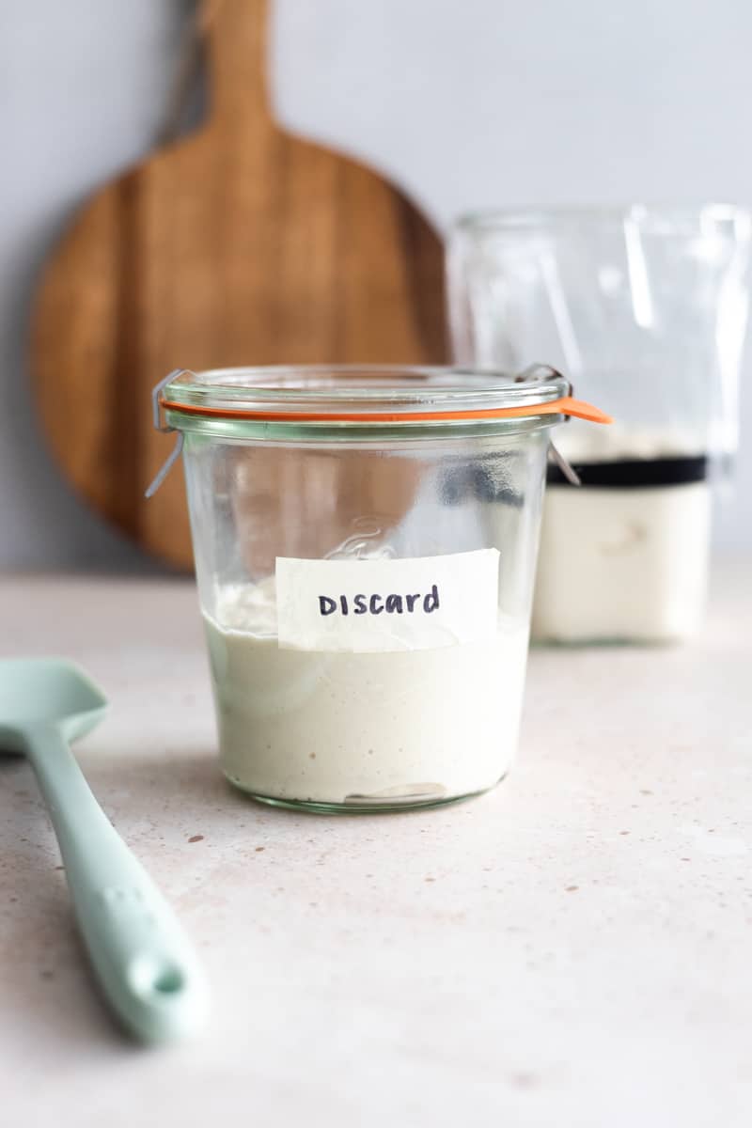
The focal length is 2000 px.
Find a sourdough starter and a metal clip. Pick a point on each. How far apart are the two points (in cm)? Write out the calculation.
Sourdough starter: at (361, 712), depth ≈ 51.4 cm
Metal clip: at (164, 430), depth ≈ 52.7 cm
Difference in the image plane ≈ 9.0 cm
Depth difference = 52.7 − 51.4 = 1.3 cm
Total distance = √(difference in the image plane² + depth difference²) = √(9.0² + 1.3²) = 9.1 cm
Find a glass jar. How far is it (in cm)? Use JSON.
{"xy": [366, 574], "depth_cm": 50.4}
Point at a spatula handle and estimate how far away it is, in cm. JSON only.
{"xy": [118, 908], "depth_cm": 43.3}
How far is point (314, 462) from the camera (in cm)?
52.1
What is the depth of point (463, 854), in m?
0.505
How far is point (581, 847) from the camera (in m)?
0.512
